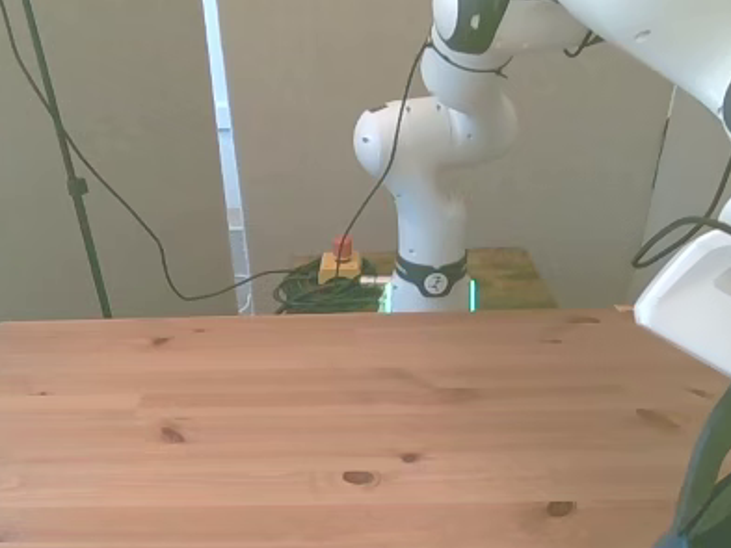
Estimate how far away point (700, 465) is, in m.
0.444
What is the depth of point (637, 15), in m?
0.591
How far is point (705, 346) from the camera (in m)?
0.432
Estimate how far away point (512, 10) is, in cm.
72.7
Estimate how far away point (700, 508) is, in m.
0.442
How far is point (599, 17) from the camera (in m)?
0.613
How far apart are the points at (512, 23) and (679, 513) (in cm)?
52.9
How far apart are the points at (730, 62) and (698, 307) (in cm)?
29.2
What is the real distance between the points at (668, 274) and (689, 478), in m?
0.130
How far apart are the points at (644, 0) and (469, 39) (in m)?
0.205
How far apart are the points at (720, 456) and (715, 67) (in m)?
0.353
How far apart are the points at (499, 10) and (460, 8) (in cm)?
4.0
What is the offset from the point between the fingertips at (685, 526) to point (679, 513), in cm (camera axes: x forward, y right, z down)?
-1.0, -0.8, -1.0
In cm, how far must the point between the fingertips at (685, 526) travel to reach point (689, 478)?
3.0
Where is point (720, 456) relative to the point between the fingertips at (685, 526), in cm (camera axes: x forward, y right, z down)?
-1.7, 1.3, -4.6
